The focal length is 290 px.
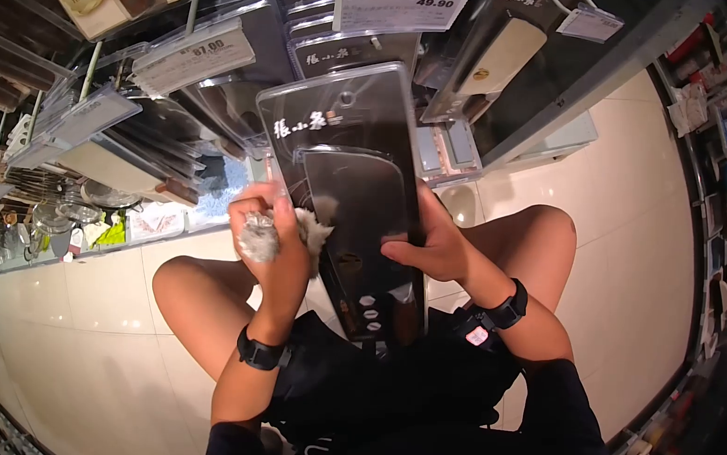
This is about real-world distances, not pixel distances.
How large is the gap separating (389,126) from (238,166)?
56.8cm

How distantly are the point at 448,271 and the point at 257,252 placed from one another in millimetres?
181

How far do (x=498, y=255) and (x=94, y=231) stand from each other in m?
1.05

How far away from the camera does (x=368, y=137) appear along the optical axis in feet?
0.76

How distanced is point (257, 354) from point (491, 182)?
814 millimetres

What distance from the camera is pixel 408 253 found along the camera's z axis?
278 mm

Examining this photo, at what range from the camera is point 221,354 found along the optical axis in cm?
34.0

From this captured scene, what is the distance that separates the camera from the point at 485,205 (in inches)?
34.64

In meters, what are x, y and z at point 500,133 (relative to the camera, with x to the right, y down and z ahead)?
(0.405, -0.264, 0.737)

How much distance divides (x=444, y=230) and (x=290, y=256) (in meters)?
0.15

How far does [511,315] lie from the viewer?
11.89 inches

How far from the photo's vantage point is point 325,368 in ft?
1.27

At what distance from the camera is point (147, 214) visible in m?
0.64

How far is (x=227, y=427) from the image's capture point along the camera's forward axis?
267mm

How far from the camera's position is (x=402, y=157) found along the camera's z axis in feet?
0.80

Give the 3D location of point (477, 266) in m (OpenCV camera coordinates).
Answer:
(0.123, 0.043, 0.292)

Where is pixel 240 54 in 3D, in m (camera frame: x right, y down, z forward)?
(-0.080, -0.115, 0.153)
